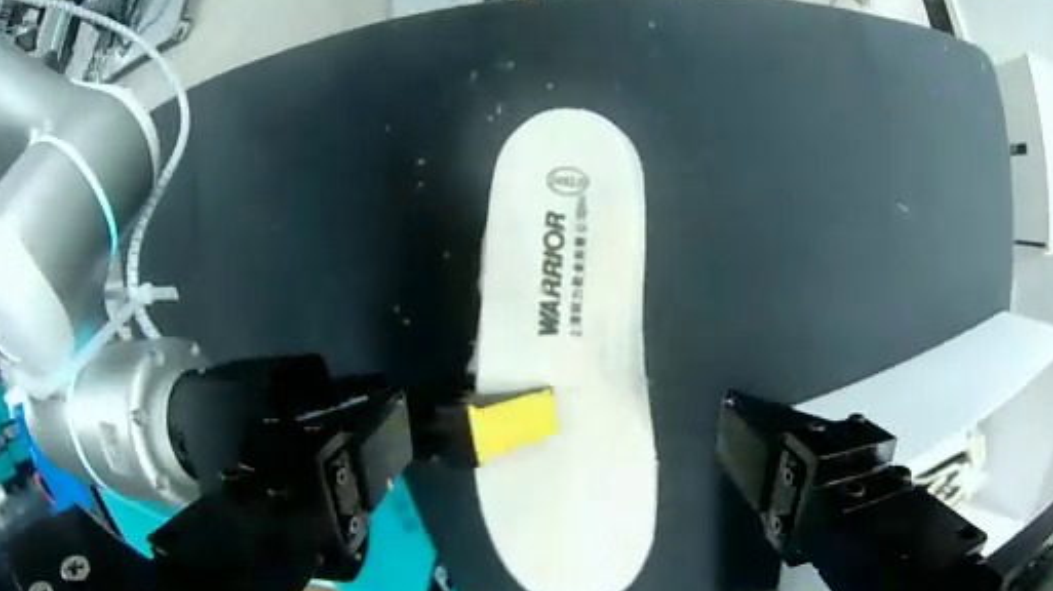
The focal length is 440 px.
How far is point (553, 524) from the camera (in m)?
0.175
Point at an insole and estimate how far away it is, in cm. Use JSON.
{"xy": [571, 499], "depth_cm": 17.6}
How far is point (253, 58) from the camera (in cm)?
101.8
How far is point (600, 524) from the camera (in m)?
0.177
